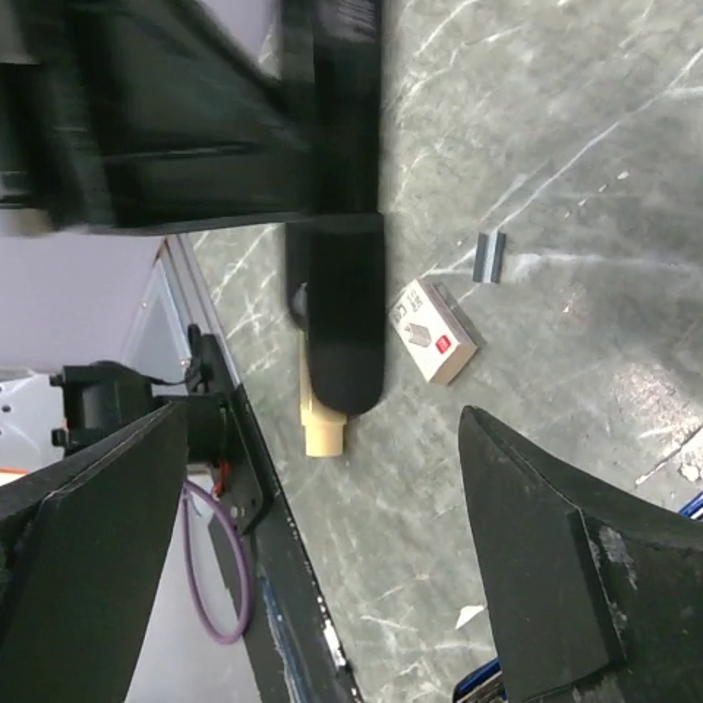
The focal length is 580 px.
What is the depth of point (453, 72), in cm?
34.0
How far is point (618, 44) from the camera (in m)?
0.26
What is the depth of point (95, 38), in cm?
15.6
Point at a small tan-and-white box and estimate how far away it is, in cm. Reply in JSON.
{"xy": [434, 336], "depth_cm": 31.3}
